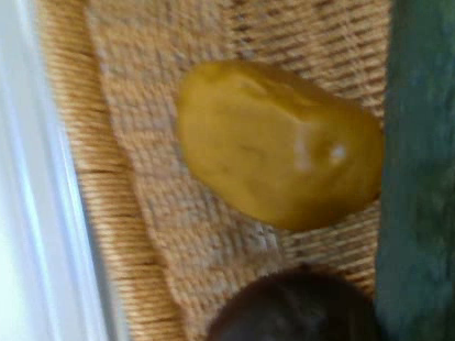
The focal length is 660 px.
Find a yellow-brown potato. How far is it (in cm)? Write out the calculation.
Pixel: (276, 142)
Edge pixels: (245, 213), (307, 81)
Apparent span = √((307 − 245)² + (213 − 81)²) = 146 px
True span ≈ 6.0 cm
Distance = focal length × true span / apparent span = 660 × 6.0 / 146 = 27.1 cm
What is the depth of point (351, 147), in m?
0.254
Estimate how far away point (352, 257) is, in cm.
30.4
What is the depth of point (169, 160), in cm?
30.2
